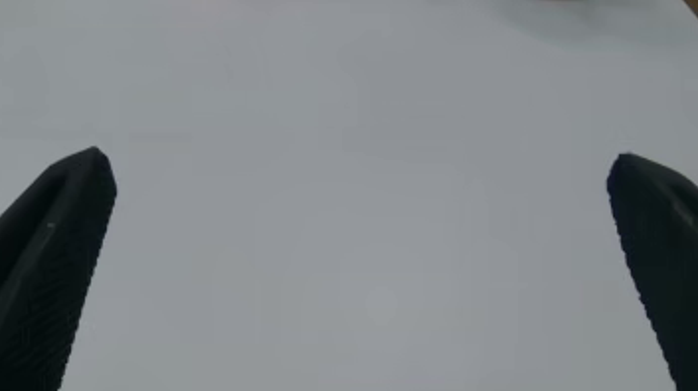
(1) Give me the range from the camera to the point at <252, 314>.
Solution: about 26.6 cm
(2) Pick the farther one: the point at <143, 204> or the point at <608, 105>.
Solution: the point at <608, 105>
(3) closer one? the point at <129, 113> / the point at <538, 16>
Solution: the point at <129, 113>
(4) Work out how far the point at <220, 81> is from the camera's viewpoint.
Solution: about 38.2 cm
